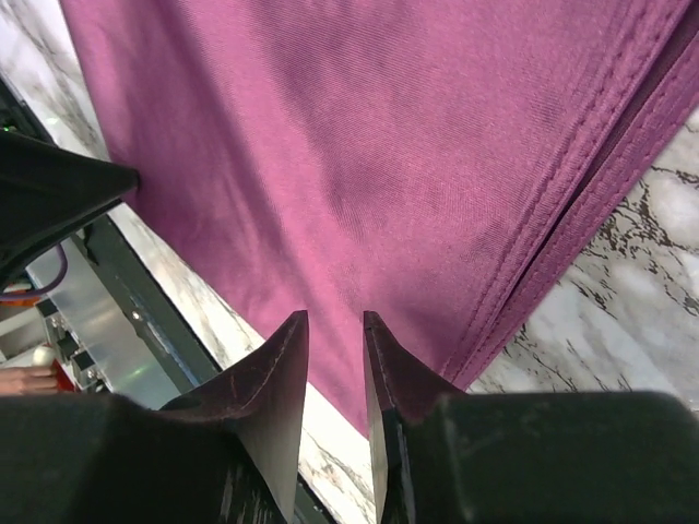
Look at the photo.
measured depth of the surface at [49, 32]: 25.8 cm
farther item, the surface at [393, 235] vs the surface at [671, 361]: The surface at [393, 235]
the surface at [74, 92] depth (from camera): 27.5 cm
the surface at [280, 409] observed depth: 9.3 cm
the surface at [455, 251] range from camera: 12.8 cm
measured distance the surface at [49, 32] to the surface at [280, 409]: 29.3 cm
